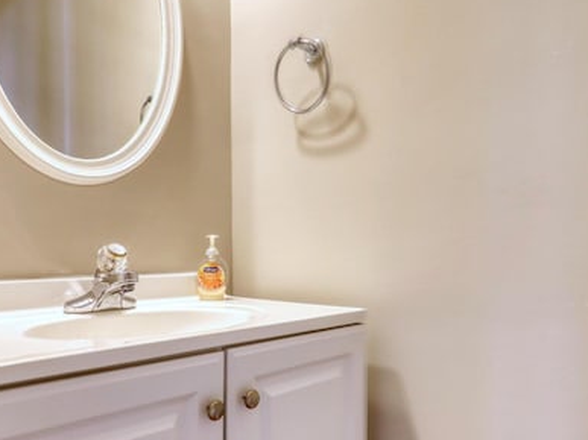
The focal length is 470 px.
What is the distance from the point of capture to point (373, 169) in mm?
1081

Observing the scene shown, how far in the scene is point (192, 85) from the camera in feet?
4.32

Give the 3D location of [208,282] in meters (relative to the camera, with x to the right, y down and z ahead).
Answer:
(-0.21, 0.16, 1.16)

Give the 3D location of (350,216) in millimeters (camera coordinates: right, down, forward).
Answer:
(131, -6, 1114)

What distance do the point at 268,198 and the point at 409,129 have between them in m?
0.43

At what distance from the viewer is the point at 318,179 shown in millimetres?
1179

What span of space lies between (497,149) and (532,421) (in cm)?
50

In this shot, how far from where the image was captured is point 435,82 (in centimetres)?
100

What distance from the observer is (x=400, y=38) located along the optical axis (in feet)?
3.46

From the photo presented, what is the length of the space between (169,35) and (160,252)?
1.86ft

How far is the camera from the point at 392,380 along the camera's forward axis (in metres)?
1.03

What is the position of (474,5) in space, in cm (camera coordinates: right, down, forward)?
(35, -41, 95)

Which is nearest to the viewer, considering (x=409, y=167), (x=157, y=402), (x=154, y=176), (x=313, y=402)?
(x=157, y=402)

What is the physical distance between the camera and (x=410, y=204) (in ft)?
3.33

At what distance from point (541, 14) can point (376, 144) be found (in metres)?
0.38

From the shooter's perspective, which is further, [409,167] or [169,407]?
[409,167]

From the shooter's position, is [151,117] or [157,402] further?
[151,117]

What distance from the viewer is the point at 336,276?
113 cm

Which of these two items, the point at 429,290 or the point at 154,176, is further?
the point at 154,176

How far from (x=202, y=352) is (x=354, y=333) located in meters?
0.36

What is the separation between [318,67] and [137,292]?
703 millimetres

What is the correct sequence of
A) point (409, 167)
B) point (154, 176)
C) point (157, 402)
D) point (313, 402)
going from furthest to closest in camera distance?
1. point (154, 176)
2. point (409, 167)
3. point (313, 402)
4. point (157, 402)

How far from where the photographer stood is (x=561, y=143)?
84 cm
